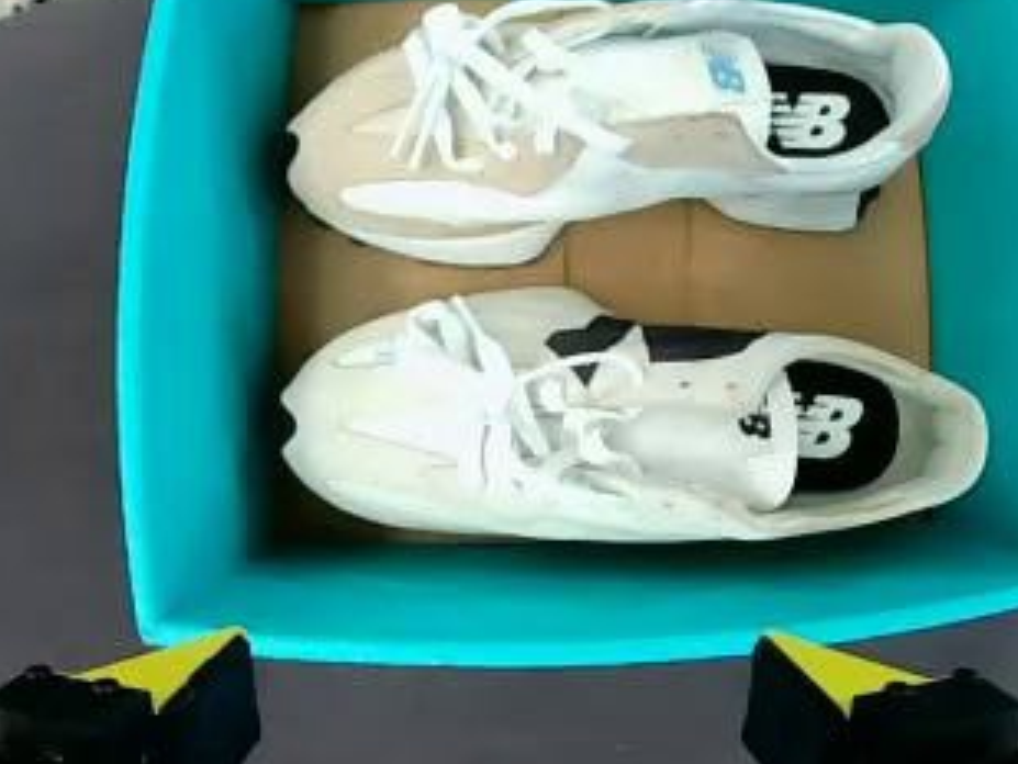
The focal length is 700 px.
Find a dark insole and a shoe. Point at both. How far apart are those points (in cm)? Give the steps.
Dark insole: at (841, 406), depth ≈ 28.9 cm
Shoe: at (505, 413), depth ≈ 24.3 cm
Difference across the image ≈ 15.3 cm
Depth difference = 28.9 − 24.3 = 4.6 cm
Total distance = √(difference across the image² + depth difference²) = √(15.3² + 4.6²) = 16.0 cm
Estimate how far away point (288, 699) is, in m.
0.340
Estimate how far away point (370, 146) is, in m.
0.264
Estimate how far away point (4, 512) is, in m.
0.338
